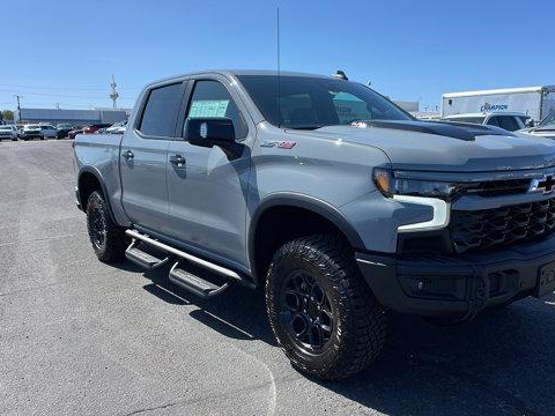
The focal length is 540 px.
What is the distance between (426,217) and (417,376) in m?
1.22

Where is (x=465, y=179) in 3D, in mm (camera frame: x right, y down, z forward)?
(954, -144, 2678)

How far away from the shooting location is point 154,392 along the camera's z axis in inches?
129

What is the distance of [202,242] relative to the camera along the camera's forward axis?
4.16 metres

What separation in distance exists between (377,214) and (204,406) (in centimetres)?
149

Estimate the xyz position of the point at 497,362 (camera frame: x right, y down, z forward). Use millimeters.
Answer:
(1448, 1016, 3456)

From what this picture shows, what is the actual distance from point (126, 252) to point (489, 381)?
3461 mm

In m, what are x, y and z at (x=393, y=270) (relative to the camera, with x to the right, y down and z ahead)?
(0.58, 0.31, 2.66)

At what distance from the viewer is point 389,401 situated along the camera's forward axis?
9.96 feet

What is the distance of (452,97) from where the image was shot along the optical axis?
2322cm

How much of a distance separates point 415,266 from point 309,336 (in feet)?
3.21

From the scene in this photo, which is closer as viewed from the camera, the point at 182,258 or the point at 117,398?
the point at 117,398

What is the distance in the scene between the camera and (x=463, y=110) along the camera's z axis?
22760 millimetres

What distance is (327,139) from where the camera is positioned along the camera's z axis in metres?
3.07

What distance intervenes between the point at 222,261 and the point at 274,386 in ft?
3.52

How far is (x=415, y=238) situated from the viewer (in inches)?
105

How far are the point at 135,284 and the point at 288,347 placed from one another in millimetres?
2510

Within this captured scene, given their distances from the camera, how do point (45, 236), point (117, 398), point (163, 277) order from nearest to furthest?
point (117, 398) < point (163, 277) < point (45, 236)

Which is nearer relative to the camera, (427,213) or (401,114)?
(427,213)

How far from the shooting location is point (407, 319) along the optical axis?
4.22 meters

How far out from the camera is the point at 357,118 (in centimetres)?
405

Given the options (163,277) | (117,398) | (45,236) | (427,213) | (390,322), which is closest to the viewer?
(427,213)

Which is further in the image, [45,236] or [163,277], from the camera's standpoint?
[45,236]
